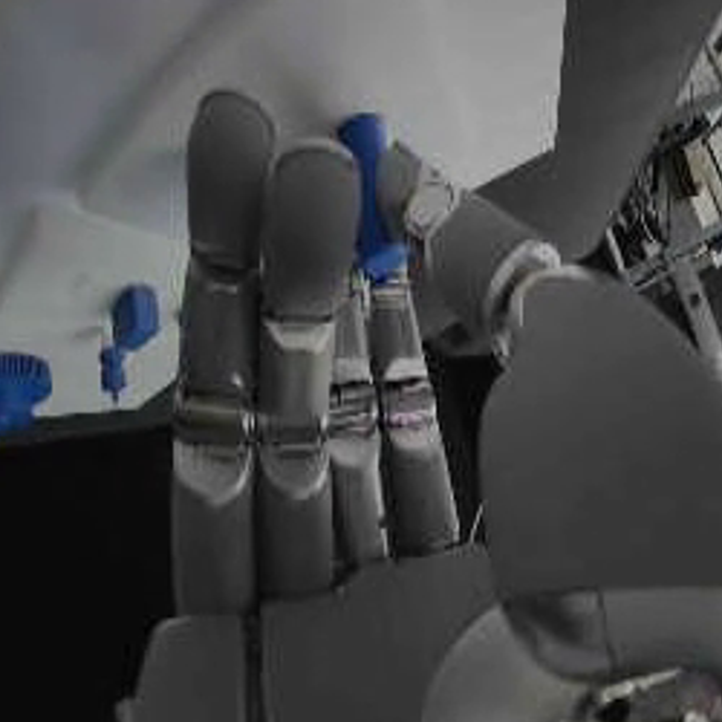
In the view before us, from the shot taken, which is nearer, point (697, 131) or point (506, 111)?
point (506, 111)

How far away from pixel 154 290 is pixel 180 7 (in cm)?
12.1

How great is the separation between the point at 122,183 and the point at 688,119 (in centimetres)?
141.3

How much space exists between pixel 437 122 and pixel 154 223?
0.116 meters

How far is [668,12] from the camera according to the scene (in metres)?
0.106

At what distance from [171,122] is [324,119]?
49 mm

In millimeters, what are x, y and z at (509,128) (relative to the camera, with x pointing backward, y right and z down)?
(-162, 68, -90)

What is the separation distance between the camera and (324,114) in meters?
0.119

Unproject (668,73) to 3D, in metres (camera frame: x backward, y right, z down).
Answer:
(-0.147, 0.167, -0.132)

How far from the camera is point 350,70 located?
10.6cm

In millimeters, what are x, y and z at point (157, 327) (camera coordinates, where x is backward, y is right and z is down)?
(-163, -90, -10)

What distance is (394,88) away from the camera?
11.8 centimetres

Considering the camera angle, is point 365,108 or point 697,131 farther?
point 697,131

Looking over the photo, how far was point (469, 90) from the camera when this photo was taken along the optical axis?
0.426 feet

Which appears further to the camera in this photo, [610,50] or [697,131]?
[697,131]

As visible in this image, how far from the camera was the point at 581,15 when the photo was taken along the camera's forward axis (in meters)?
0.108

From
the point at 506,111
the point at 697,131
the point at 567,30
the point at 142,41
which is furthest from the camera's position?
the point at 697,131

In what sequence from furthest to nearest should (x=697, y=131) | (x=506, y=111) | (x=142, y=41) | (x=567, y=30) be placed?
(x=697, y=131)
(x=506, y=111)
(x=567, y=30)
(x=142, y=41)

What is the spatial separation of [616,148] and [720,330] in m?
1.206

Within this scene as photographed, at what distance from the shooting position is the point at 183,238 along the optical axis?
15.3cm

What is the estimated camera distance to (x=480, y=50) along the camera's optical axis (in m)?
0.112

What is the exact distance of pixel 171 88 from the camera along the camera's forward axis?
0.291ft

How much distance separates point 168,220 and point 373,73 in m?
0.088
